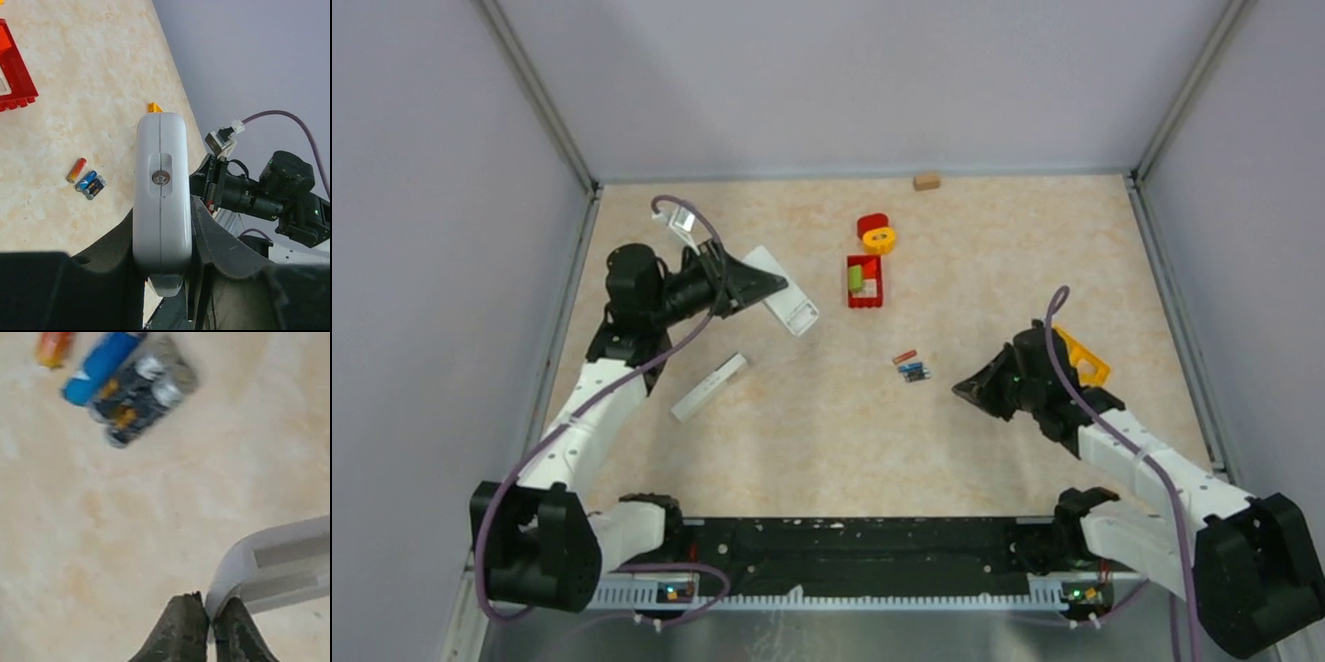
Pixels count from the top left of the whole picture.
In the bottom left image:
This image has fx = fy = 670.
the thin white plastic battery cover at (312, 554) observed depth = 13 cm
the small cylindrical batteries at (110, 359) observed depth = 22 cm
the spot at (152, 524) observed depth = 25 cm
the spot at (301, 414) observed depth = 18 cm
the spot at (93, 539) observed depth = 28 cm
the spot at (87, 634) observed depth = 31 cm
